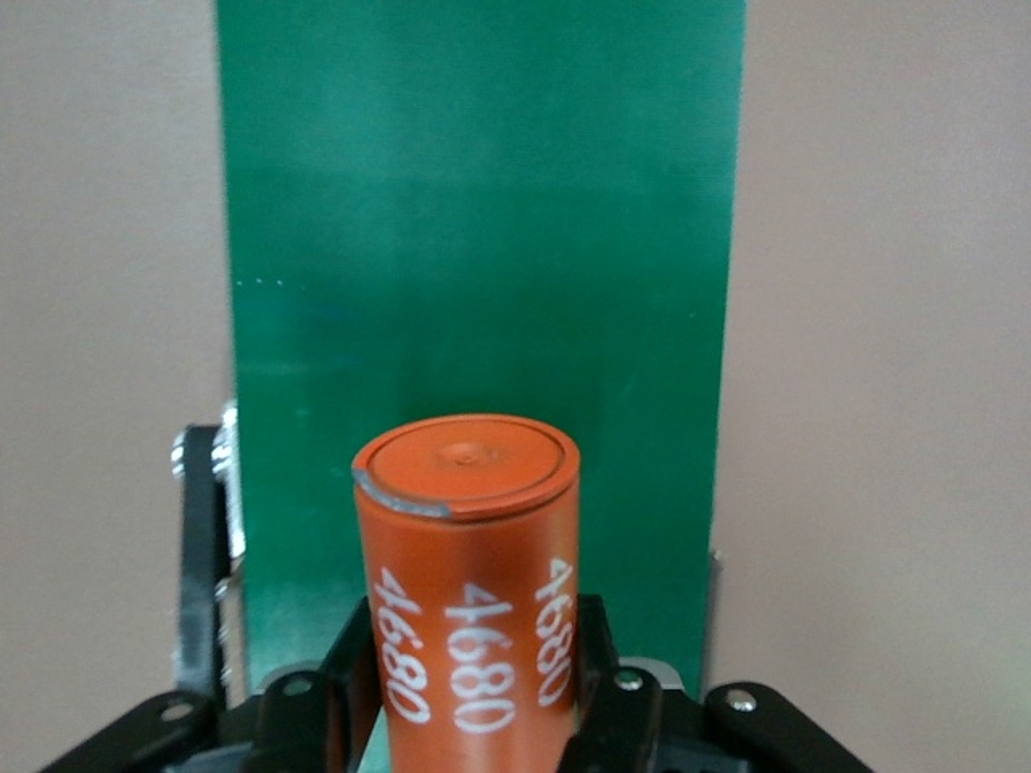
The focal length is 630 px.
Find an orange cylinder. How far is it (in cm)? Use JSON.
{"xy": [467, 500], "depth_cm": 10.9}
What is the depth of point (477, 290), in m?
0.18
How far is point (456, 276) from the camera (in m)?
0.18
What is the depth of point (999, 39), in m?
0.28
